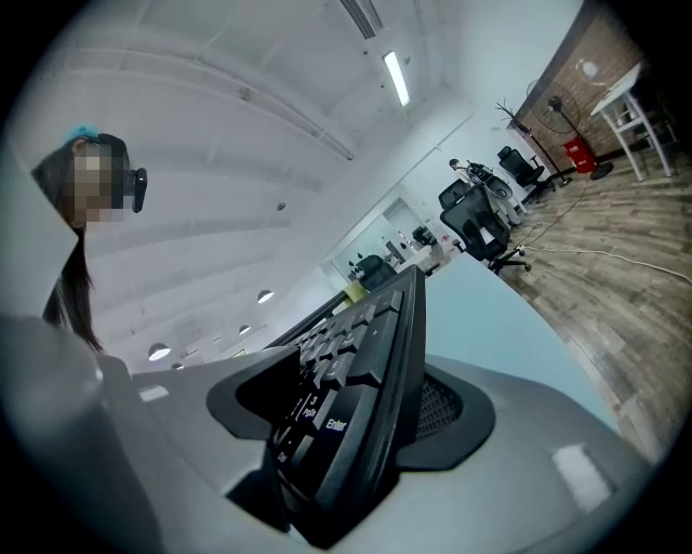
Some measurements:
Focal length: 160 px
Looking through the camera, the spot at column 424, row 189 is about 3.08 meters away.
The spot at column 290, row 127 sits 2.02 meters from the camera.
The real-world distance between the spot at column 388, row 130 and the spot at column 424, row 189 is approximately 1.53 meters.
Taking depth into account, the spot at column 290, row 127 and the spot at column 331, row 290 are 4.14 meters apart.
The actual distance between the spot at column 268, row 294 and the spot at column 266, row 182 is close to 2.95 meters.
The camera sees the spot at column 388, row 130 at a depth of 2.82 meters.
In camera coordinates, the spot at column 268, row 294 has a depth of 4.35 meters.
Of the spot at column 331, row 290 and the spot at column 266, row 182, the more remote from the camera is the spot at column 331, row 290.
